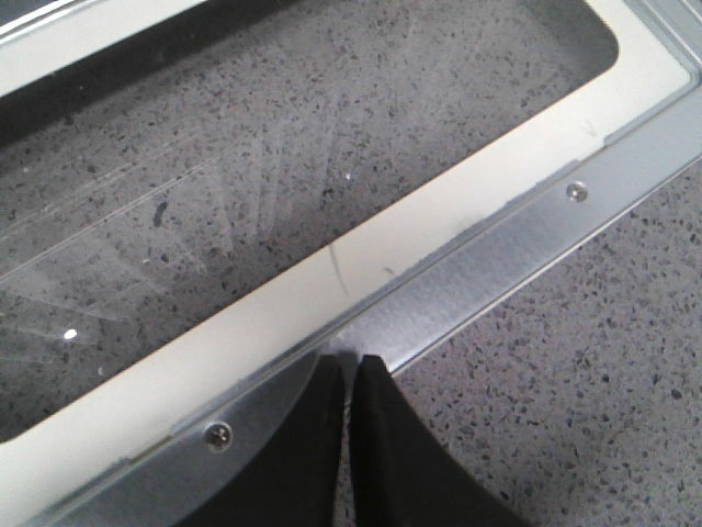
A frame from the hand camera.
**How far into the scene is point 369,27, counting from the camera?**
21.7 cm

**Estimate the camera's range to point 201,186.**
19.1 cm

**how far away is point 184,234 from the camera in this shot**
18.5 cm

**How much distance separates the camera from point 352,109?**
20.5 cm

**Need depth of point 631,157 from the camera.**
16.7 cm

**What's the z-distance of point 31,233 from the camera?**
18.2 cm

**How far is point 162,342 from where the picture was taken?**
17.3 cm

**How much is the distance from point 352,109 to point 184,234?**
7.7 cm

